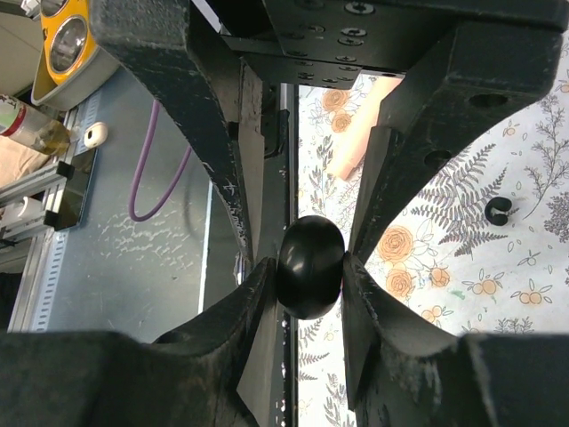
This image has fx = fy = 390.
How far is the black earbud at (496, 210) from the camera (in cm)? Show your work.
Real span ≈ 2.6 cm
Edges: (493, 224), (501, 197)
Span in the image = √((501 − 493)² + (224 − 197)²) = 28 px
Depth = focal length × real span ÷ span in the image = 390 × 2.6 ÷ 28 = 36.2 cm
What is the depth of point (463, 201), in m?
0.38
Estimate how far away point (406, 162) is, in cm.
11.5
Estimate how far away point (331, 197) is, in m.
0.45
